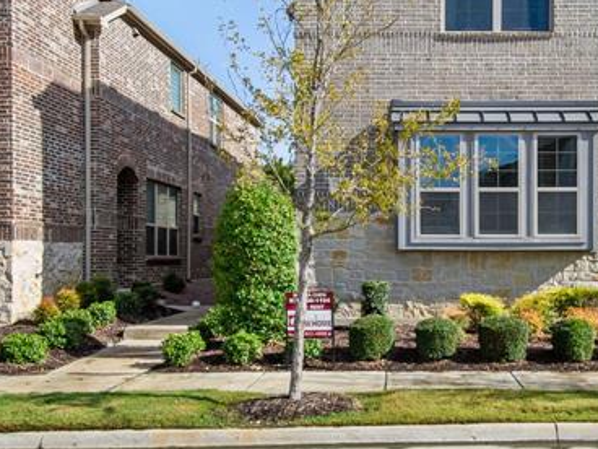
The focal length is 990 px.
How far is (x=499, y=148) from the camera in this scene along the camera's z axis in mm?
16237

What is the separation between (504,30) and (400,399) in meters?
7.89

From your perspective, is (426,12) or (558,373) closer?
(558,373)

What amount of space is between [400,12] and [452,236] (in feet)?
12.8

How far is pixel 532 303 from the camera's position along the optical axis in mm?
15743

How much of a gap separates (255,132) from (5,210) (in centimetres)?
619

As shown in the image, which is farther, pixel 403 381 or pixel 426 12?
pixel 426 12

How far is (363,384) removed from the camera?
12459 millimetres

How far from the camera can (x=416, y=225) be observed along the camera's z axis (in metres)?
16.4

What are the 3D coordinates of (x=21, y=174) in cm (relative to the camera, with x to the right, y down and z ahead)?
(-461, -85, 1729)

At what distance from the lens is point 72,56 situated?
64.0ft

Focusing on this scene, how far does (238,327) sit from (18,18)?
21.9ft

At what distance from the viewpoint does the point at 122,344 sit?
16213 millimetres

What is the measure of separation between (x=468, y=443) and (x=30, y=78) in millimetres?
11081

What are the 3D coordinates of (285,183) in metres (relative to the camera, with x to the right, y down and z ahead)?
(-0.16, -0.57, 13.49)

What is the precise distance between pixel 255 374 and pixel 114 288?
6.63m

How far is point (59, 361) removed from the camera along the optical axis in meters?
14.8

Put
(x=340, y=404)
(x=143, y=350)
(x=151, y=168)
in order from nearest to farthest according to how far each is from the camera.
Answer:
1. (x=340, y=404)
2. (x=143, y=350)
3. (x=151, y=168)

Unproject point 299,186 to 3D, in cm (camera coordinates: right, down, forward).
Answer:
(3, -53, 1373)

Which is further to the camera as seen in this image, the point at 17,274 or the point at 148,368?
the point at 17,274

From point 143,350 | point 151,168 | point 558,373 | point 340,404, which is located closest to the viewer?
point 340,404

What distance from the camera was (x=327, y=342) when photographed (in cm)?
1510

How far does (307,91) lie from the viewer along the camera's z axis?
11083 millimetres
